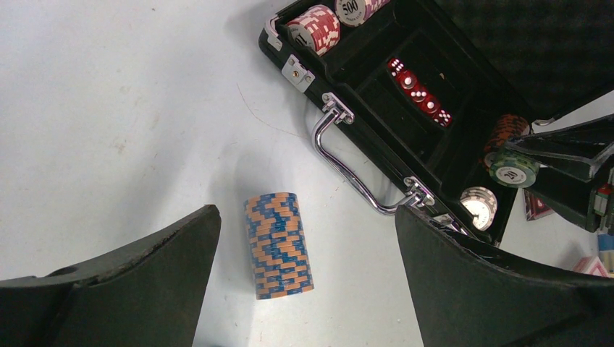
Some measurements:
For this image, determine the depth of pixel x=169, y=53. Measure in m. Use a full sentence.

Pixel x=169, y=53 has a depth from the camera of 0.25 m.

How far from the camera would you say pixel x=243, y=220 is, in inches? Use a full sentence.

From the lens, pixel x=243, y=220 is about 9 in away.

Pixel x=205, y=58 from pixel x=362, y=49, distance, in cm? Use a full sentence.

In the real scene, pixel x=205, y=58 and pixel x=362, y=49 are separated by 16 cm, point to point.

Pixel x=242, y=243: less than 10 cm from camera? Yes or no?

No

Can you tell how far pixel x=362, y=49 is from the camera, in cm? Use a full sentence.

The range from the camera to pixel x=362, y=49 is 32 cm.

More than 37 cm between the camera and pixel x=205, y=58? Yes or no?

No

